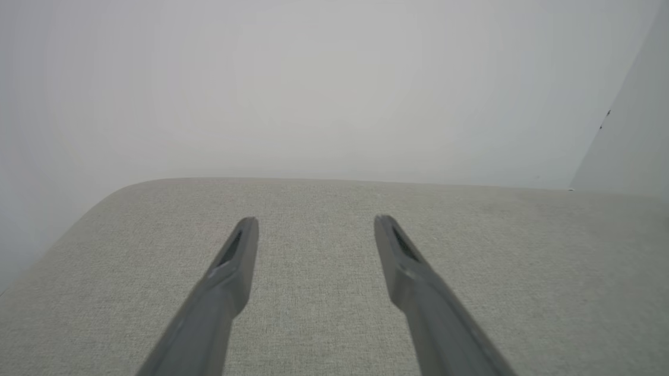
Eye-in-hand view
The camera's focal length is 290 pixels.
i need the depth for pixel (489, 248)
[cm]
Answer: about 34.2 centimetres
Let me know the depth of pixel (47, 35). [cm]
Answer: about 45.8 centimetres
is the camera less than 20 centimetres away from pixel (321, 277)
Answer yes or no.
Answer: no
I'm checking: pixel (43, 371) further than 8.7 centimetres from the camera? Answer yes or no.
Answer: yes
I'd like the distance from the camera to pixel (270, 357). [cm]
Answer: about 21.8 centimetres
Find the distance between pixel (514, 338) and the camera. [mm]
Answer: about 247 millimetres
